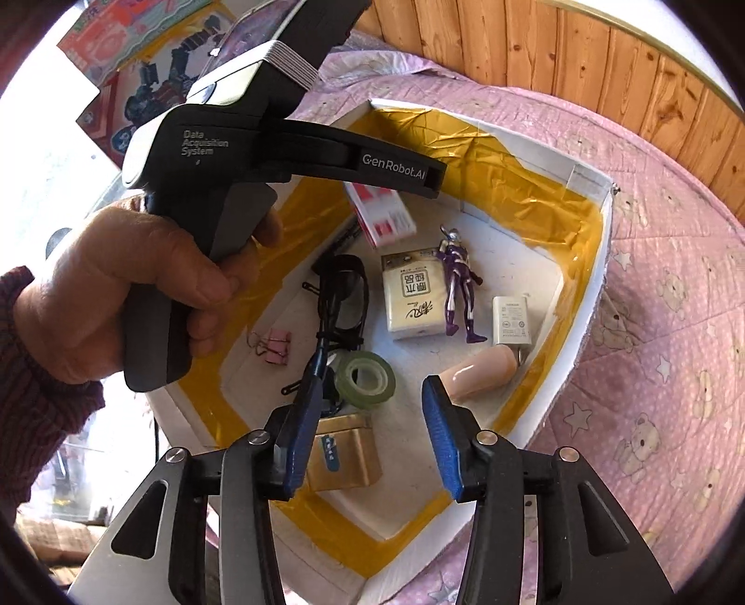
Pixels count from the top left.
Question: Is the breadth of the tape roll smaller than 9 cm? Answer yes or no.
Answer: yes

